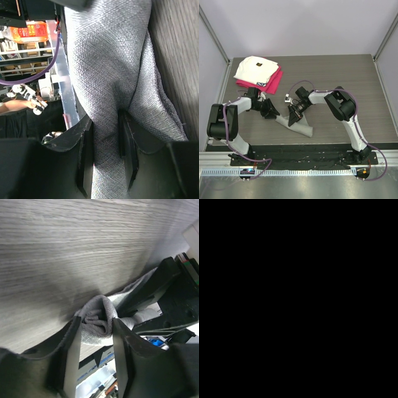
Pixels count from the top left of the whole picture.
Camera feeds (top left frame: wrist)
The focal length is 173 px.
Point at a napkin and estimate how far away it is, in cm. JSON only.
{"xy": [103, 54], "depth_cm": 9.6}
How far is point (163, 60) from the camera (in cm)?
9.2
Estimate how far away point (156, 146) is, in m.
0.073
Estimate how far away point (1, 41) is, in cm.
300.2
